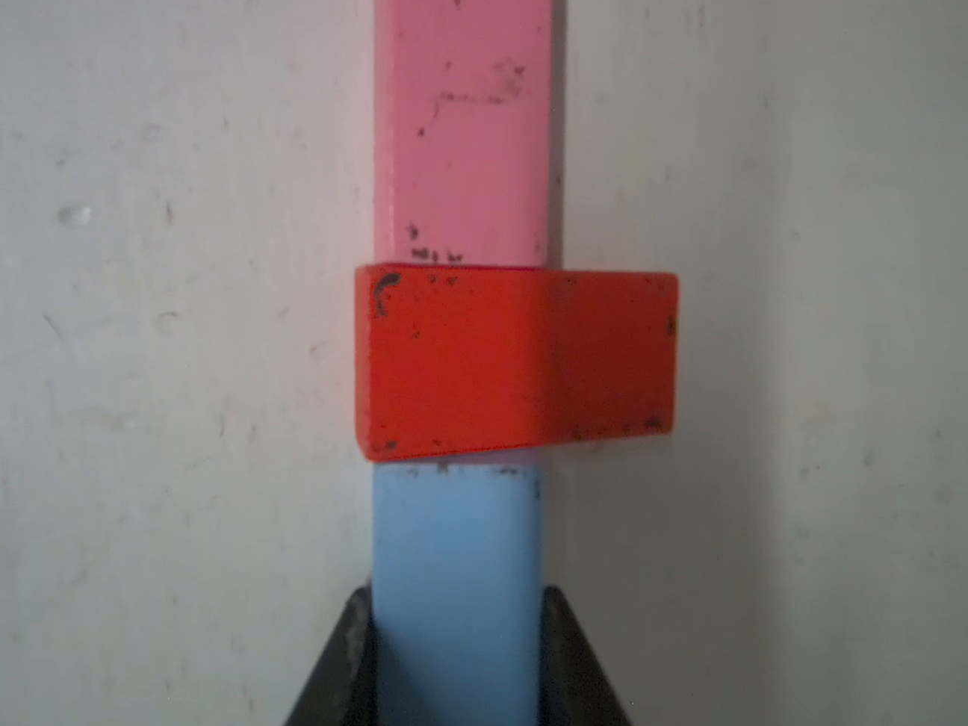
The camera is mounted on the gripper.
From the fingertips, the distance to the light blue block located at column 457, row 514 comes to 2.5 centimetres.
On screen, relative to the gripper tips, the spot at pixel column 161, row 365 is higher.
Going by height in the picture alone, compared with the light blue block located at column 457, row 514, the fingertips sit lower.
